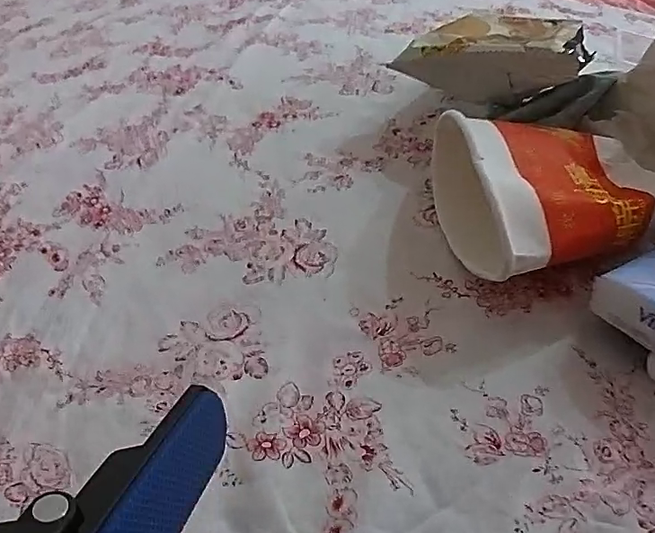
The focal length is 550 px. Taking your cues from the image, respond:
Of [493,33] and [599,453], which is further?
[493,33]

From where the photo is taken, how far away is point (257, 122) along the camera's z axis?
0.29m

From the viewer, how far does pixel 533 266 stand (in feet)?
0.57

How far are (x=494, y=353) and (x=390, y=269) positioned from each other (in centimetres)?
5.3

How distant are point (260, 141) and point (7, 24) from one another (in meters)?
0.42

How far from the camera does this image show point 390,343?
0.609 feet

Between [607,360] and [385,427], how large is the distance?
81 mm

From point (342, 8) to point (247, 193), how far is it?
257mm

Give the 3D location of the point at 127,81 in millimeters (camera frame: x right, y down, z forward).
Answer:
(-140, -119, 343)

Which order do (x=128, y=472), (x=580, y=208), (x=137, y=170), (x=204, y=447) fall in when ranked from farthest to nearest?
(x=137, y=170)
(x=580, y=208)
(x=204, y=447)
(x=128, y=472)

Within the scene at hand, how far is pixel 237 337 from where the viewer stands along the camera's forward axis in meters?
0.19

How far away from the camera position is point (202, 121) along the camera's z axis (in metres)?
0.30

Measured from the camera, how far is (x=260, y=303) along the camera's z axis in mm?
201

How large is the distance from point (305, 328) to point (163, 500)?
0.348 feet

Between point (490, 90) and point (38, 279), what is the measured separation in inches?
8.87

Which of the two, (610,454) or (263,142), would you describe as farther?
(263,142)

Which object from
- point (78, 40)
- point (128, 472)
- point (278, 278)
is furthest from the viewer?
point (78, 40)

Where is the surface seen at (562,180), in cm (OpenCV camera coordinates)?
(8.6, -3.2, 18.9)

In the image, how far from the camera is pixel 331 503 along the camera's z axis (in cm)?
14.6

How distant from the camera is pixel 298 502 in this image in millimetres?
147

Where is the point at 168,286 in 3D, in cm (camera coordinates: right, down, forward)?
(-6.2, 0.8, 20.9)

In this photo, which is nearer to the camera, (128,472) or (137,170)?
(128,472)

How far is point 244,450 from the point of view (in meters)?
0.16
